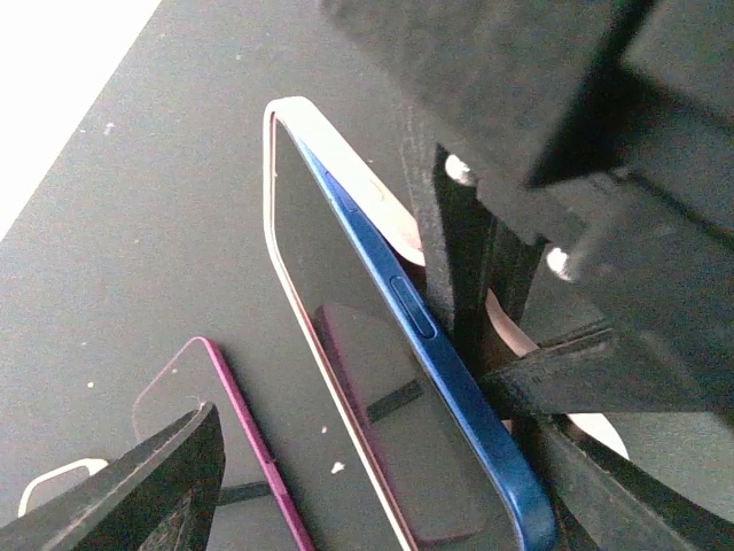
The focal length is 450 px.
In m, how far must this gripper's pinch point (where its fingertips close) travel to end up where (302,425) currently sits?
0.13

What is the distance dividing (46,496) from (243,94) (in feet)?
0.97

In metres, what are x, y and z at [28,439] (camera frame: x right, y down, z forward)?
(-0.256, 0.120, 0.334)

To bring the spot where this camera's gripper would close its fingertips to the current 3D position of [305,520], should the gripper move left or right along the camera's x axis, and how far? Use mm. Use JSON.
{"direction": "left", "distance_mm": 28}

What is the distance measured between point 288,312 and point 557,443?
0.18 metres

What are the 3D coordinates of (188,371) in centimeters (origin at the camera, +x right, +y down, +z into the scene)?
(-10.0, 5.2, 25.1)

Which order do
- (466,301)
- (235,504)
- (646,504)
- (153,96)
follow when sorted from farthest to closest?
(153,96), (235,504), (466,301), (646,504)

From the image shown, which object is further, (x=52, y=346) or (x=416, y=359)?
(x=52, y=346)

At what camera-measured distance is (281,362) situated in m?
0.23

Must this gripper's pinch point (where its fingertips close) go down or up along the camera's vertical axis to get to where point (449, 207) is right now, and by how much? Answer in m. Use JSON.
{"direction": "up", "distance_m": 0.045}

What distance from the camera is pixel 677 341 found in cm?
4.1

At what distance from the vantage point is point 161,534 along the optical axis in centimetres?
7.9

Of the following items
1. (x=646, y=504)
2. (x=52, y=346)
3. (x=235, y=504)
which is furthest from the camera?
(x=52, y=346)

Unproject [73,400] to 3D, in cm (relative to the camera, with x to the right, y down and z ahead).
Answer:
(-21.1, 8.7, 31.9)

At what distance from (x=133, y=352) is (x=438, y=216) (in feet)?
0.94

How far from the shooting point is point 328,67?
11.12 inches

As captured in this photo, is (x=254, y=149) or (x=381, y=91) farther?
(x=254, y=149)

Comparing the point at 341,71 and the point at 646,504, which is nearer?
the point at 646,504

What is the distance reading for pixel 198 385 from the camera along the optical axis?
0.24m

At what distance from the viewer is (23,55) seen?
42.0cm

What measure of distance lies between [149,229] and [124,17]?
0.893ft

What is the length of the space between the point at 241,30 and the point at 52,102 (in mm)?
242

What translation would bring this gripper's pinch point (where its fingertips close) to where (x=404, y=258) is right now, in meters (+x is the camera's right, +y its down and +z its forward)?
(0.008, -0.038, 0.010)

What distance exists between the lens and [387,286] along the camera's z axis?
0.10m

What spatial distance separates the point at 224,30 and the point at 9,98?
23.7 cm

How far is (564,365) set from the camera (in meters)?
0.06

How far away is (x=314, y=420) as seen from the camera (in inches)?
8.26
